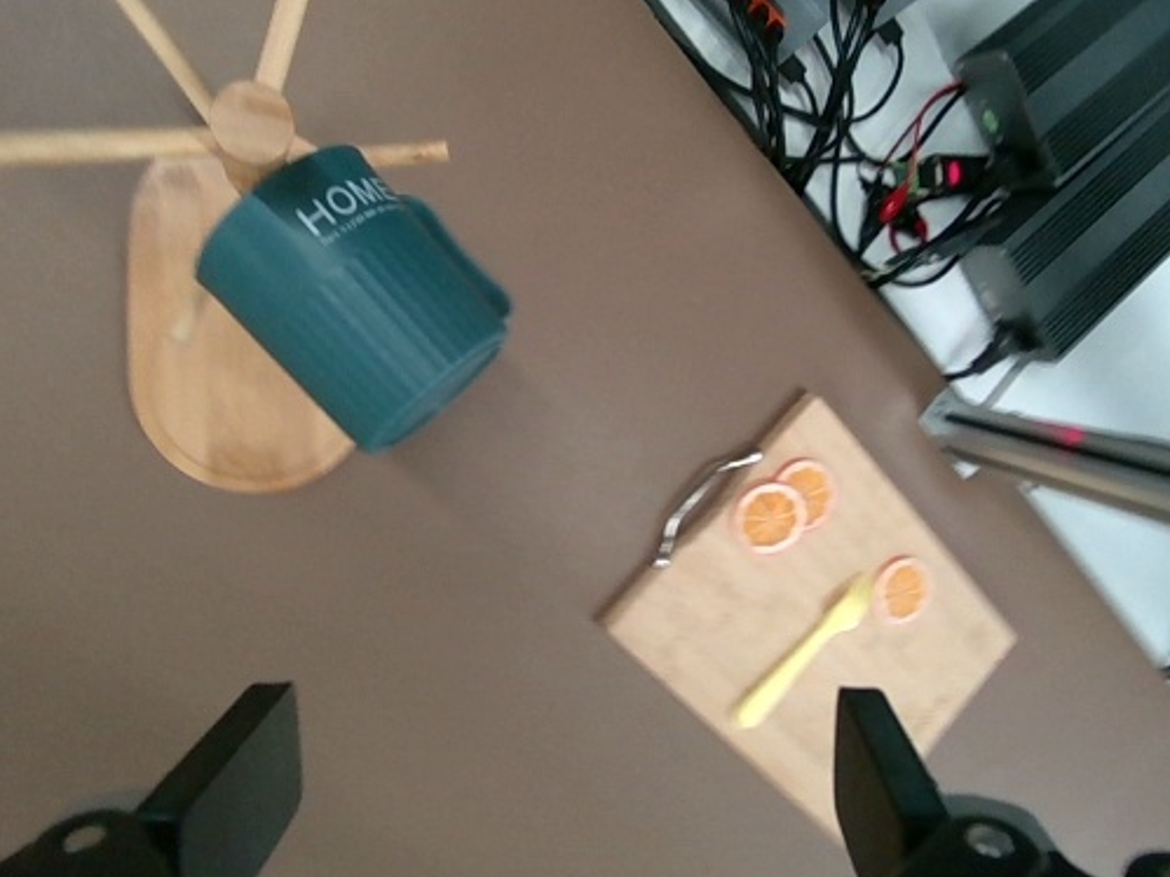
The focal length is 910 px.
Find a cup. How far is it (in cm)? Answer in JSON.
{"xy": [348, 280], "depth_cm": 32.8}
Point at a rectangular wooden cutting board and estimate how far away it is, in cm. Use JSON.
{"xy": [706, 620], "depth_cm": 68.9}
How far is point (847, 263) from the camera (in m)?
0.711
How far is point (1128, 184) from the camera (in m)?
0.742
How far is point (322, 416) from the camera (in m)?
0.566
